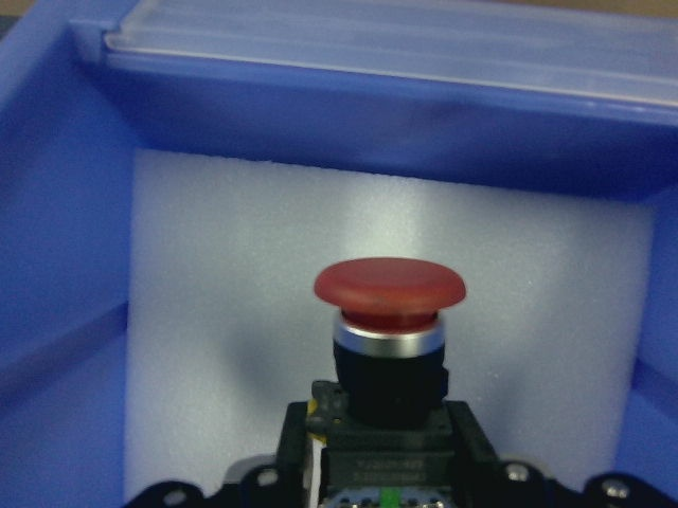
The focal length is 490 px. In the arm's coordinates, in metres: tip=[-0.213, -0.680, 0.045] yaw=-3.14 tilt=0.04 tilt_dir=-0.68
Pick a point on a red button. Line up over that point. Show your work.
Red button: at (382, 293)
Going straight down, the gripper lands at: (377, 431)
Gap right in the picture ≈ 0.000 m
Gap up in the picture ≈ 0.051 m
Picture right, in the arm's axes = (cos(yaw), sin(yaw)) = (cos(-3.14), sin(-3.14)) = (-1.000, -0.002)
Picture up, in the arm's axes = (-sin(yaw), cos(yaw)) = (0.002, -1.000)
Move = gap right × picture right + gap up × picture up = 0.000 × (-1.000, -0.002) + 0.051 × (0.002, -1.000) = (0.000, -0.051) m
Target = tip + move = (-0.213, -0.680) + (0.000, -0.051) = (-0.213, -0.731) m
Length of the move = √(0.000² + (-0.051)²) = 0.051 m
Lined up before the move (within 0.02 m)? 0.051 ≥ 0.02, so no
